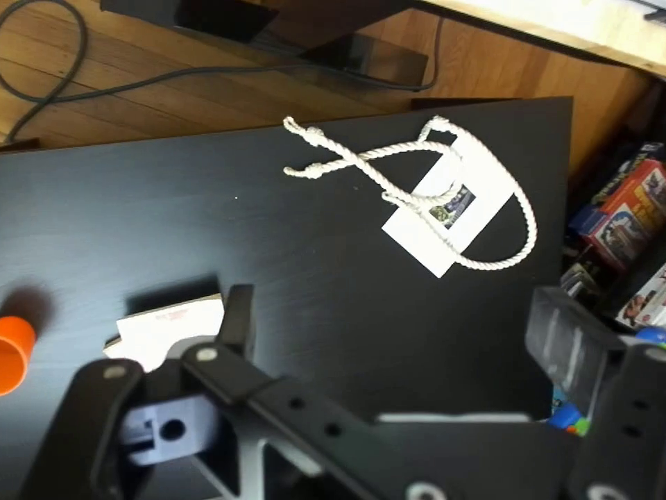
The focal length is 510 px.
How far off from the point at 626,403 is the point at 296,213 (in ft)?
2.036

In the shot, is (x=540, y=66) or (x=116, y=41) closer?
(x=116, y=41)

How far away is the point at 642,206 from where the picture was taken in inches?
49.66

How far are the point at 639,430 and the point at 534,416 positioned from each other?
0.926 meters

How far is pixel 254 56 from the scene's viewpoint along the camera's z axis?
1.056 m

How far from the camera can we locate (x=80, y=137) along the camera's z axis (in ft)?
3.357

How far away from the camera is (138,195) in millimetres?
635

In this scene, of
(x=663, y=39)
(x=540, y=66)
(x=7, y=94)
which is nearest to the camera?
(x=663, y=39)

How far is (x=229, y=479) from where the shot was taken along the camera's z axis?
4.01 inches

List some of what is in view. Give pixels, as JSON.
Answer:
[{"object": "twisty white rope", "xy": [414, 201]}]

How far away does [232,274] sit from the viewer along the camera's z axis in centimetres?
69.9

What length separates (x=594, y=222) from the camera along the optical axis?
4.138 ft

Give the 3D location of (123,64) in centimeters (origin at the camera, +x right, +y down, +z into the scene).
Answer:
(-42.1, -37.4, 99.7)

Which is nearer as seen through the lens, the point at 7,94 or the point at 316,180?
the point at 316,180

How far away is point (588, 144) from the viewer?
1.346m

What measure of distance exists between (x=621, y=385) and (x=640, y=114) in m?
1.502

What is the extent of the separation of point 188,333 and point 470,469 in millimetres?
627

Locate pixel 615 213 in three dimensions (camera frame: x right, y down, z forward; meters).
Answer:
(0.656, -0.085, 1.248)
